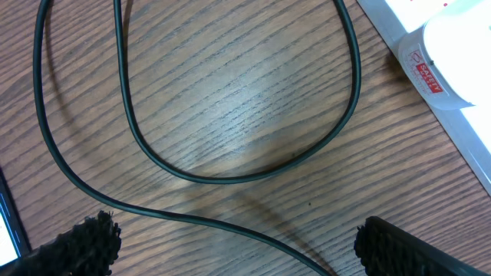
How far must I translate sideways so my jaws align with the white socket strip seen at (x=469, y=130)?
right 133 mm
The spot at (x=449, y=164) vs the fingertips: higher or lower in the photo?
higher
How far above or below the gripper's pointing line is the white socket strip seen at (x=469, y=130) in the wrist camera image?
up 14 mm
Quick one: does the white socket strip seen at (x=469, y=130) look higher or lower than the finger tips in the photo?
higher
